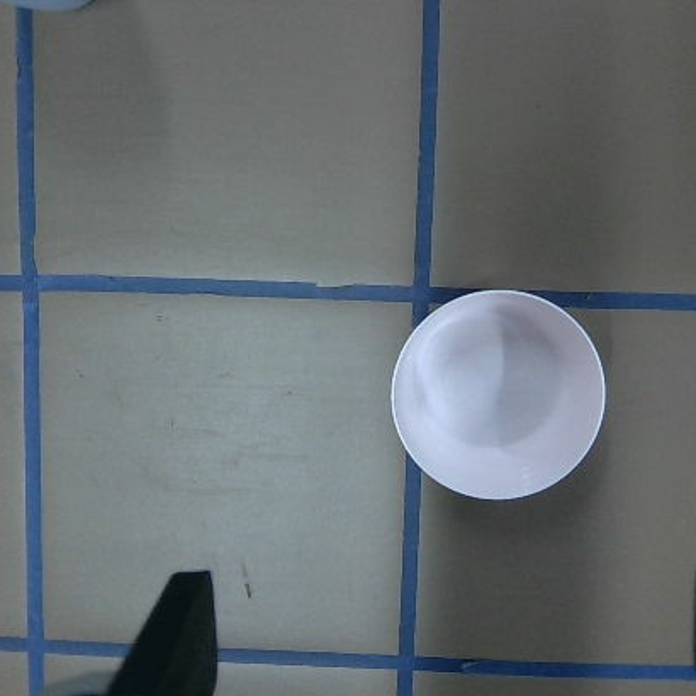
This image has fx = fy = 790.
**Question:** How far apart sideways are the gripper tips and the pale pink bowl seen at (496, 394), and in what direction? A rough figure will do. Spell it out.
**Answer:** Right: five centimetres

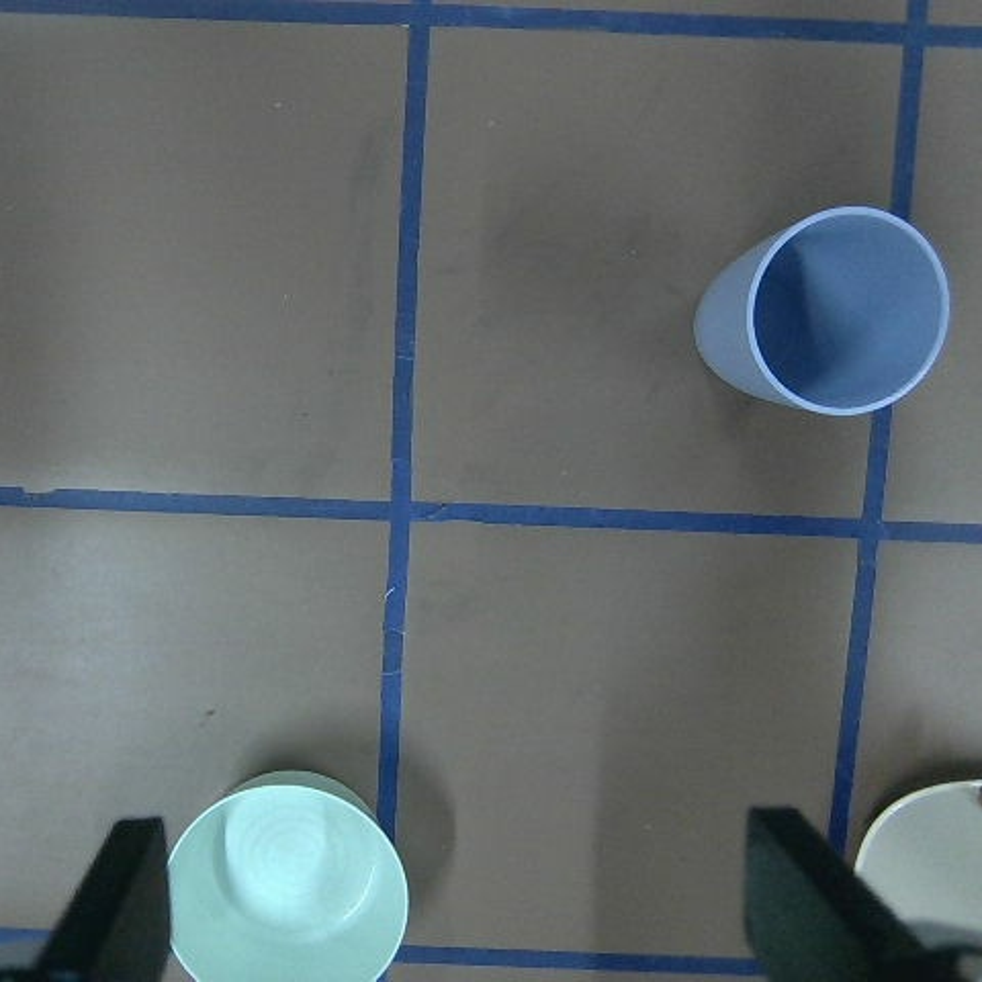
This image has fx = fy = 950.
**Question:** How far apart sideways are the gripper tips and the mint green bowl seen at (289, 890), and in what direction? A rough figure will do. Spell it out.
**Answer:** Left: six centimetres

